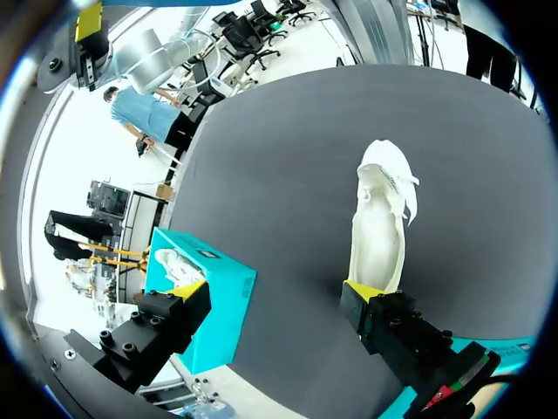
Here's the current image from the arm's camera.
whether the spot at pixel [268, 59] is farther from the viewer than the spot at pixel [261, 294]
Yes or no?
yes

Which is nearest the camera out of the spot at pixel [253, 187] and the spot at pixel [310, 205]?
the spot at pixel [310, 205]

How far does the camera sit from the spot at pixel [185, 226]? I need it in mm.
around 654 millimeters

